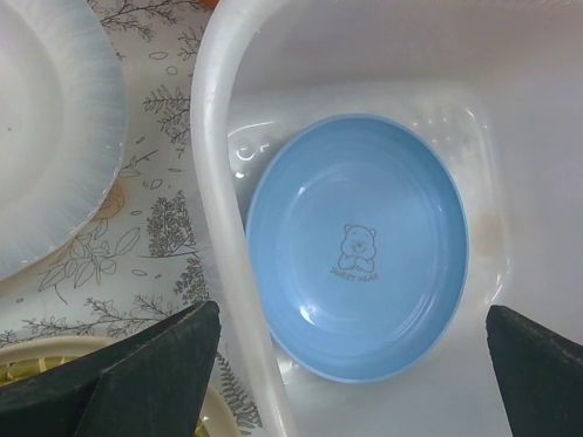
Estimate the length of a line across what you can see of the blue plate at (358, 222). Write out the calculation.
True span ≈ 19.9 cm
Opposite edges: (328, 120), (392, 376)
Apparent span = √((392 - 328)² + (376 - 120)²) = 264 px
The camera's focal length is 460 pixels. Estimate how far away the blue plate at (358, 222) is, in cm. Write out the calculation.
Distance from the camera = focal length × true span / apparent span = 460 × 19.9 / 264 = 34.7 cm
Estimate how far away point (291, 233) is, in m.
0.331
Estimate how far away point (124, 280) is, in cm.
28.0
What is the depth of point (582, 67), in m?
0.350
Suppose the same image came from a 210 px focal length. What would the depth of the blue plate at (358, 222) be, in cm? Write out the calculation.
Distance from the camera = focal length × true span / apparent span = 210 × 19.9 / 264 = 15.8 cm
